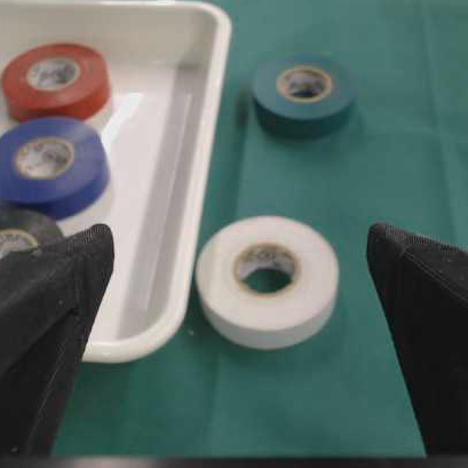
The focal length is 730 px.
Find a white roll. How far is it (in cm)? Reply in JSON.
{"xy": [280, 318], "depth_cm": 36.9}
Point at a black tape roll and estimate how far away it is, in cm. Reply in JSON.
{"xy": [6, 232], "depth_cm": 41.1}
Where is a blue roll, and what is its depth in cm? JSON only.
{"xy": [47, 167], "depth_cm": 46.9}
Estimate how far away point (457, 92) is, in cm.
51.3
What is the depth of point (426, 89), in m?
0.515
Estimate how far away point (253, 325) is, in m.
0.366
